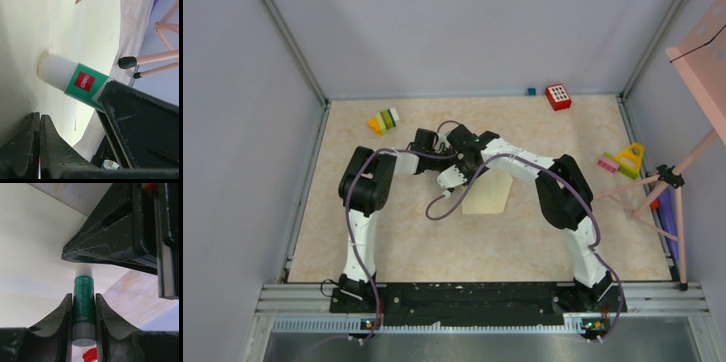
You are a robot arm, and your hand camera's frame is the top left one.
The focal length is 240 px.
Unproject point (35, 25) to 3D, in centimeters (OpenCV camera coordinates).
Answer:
(-2.7, -3.2, 11.7)

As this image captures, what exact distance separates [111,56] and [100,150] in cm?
30.8

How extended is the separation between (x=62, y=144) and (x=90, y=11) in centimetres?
12.9

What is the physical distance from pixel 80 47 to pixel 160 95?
0.71 meters

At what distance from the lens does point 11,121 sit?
0.408 feet

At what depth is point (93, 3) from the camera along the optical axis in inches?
7.55

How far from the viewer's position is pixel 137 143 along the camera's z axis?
12.2 cm

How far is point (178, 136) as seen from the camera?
12.3 centimetres

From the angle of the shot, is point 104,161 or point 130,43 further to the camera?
point 104,161

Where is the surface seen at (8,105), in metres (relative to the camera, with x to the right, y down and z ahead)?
(-0.041, 0.008, 0.117)

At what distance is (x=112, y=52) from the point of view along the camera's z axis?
1.077 feet

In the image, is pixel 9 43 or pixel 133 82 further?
pixel 133 82

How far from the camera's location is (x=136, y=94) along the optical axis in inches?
4.93

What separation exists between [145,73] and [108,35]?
1.731ft

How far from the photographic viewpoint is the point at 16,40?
106 millimetres

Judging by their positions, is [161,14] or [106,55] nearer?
[106,55]

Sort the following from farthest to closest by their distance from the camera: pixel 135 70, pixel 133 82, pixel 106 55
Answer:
1. pixel 133 82
2. pixel 135 70
3. pixel 106 55

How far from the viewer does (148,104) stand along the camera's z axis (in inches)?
4.94

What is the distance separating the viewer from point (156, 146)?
0.12 meters

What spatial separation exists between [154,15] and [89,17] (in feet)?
1.82

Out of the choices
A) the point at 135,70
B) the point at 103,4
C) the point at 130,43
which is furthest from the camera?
the point at 135,70

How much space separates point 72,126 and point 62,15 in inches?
5.32

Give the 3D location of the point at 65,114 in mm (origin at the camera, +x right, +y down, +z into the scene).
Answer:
(-22, 22, 213)
